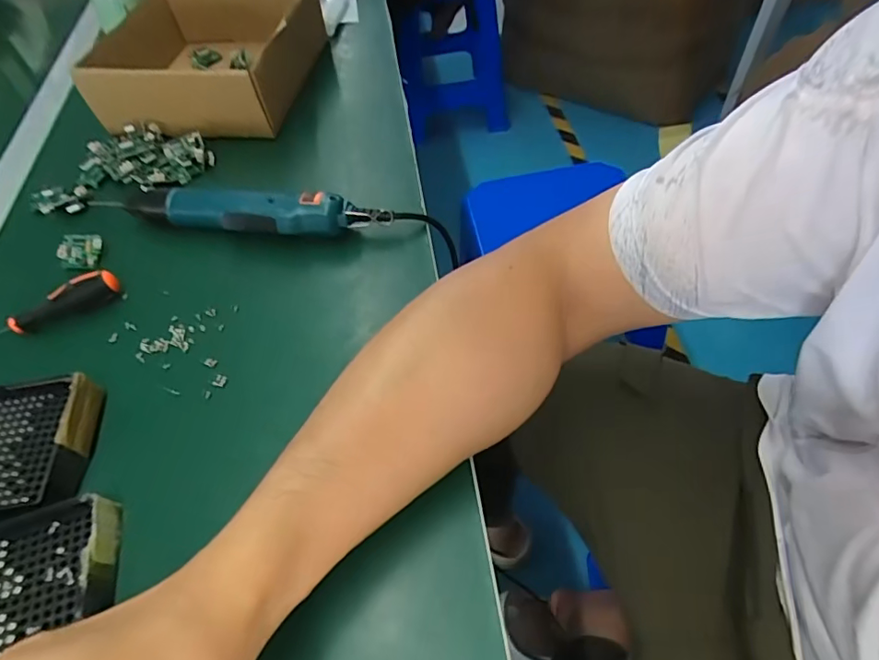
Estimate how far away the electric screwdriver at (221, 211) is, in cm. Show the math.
Opposite edges: (87, 203), (391, 213)
Actual span parallel to the image plane ≈ 25.6 cm
Span in pixels = √((391 − 87)² + (213 − 203)²) = 304 px
Focal length ≈ 520 px
Depth = focal length × actual span ÷ span in pixels = 520 × 25.6 ÷ 304 = 43.8 cm
